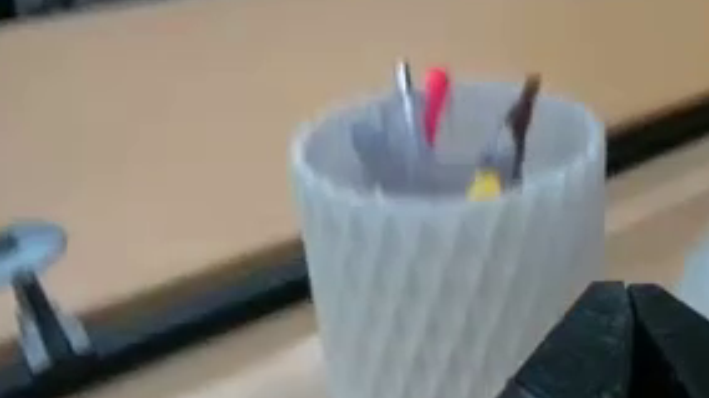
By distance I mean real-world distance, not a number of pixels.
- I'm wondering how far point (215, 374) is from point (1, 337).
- 13.0 cm
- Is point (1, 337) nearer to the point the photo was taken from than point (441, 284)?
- No.
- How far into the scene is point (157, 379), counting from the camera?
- About 39.7 cm.
